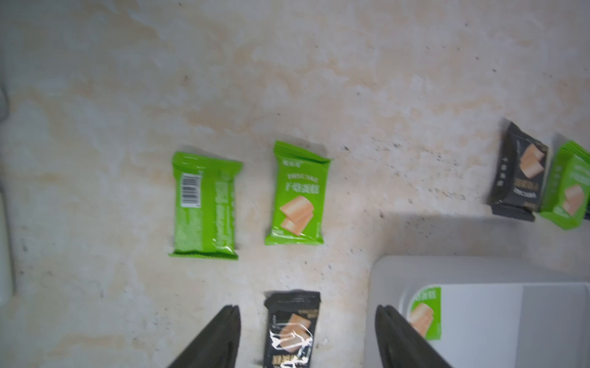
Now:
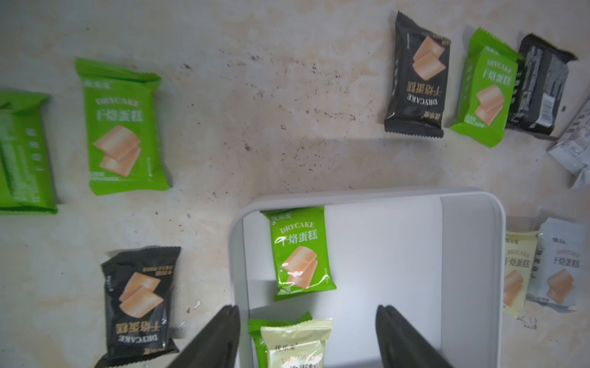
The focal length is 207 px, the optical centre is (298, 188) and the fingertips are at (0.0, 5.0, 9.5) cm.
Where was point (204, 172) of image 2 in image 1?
[346, 232]
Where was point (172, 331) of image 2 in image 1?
[309, 364]
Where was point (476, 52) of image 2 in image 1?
[566, 158]
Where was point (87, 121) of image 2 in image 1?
[275, 190]
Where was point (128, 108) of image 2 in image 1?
[309, 182]
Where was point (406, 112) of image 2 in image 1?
[511, 201]
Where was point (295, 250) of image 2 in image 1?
[418, 306]
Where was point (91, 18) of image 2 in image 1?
[283, 107]
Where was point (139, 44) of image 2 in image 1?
[314, 128]
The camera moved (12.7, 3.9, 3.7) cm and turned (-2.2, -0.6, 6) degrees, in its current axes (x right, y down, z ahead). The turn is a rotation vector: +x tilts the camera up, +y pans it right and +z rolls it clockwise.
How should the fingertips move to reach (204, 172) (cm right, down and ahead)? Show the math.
In image 1: (346, 232)
Lens distortion: small
With the camera's turn undone = (346, 232) rotated by (2.2, 0.6, -6) degrees = (352, 219)
Disparity in x = 352 - 204 = 148 px
Pixels from centre = 352 - 298 = 54 px
Depth = (focal length * move right - pixels from centre * move ahead) / disparity = (207 * 12.7 - 54 * 3.7) / 148 = (2628.9 - 199.8) / 148 = 2429.1 / 148 = 16.4 cm
Right of the camera = (x - centre x) * depth / focal length = (204 - 298) * 16.4 / 207 = -7.4 cm
Down from the camera = (y - centre y) * depth / focal length = (172 - 188) * 16.4 / 207 = -1.3 cm
Offset = (right, down, depth) - fingertips = (-7.4, -1.3, 16.4) - (0.0, 5.0, 9.5) = (-7.4, -6.3, 6.9) cm
Would the fingertips close on that exact spot? no
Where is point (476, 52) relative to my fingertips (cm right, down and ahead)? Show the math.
In image 1: (566, 158)
Lens distortion: small
With the camera's turn undone = (566, 158) rotated by (2.2, 0.6, -6) degrees = (569, 121)
Disparity in x = 569 - 476 = 93 px
Pixels from centre = 569 - 298 = 271 px
Depth = (focal length * move right - pixels from centre * move ahead) / disparity = (207 * 12.7 - 271 * 3.7) / 93 = (2628.9 - 1002.7) / 93 = 1626.2 / 93 = 17.5 cm
Right of the camera ~ 15.1 cm
Down from the camera ~ -10.9 cm
Offset = (right, down, depth) - fingertips = (15.1, -10.9, 17.5) - (0.0, 5.0, 9.5) = (15.1, -15.9, 8.0) cm
Would the fingertips close on that exact spot? no
